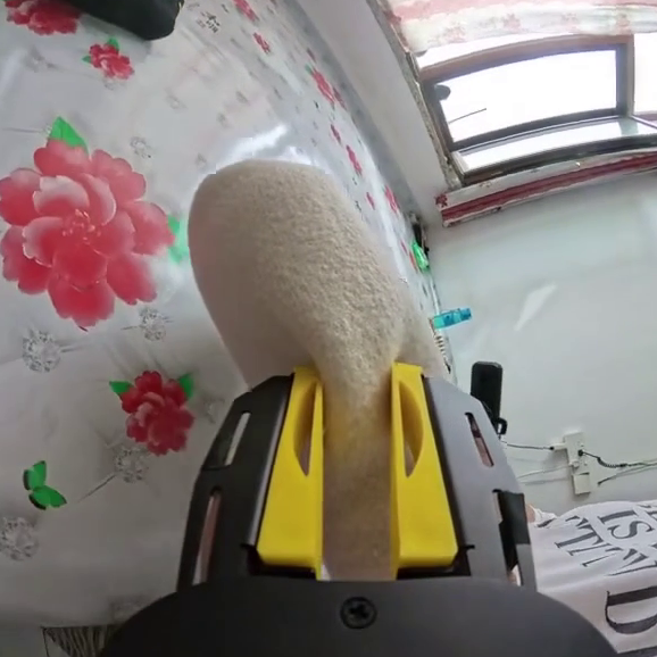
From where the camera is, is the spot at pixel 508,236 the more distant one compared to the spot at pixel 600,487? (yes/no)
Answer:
yes
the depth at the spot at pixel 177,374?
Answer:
about 0.32 meters
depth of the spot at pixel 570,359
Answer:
about 1.45 meters
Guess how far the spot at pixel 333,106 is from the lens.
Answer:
about 1.24 meters
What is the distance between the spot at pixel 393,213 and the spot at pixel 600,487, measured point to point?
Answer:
about 1.86 meters
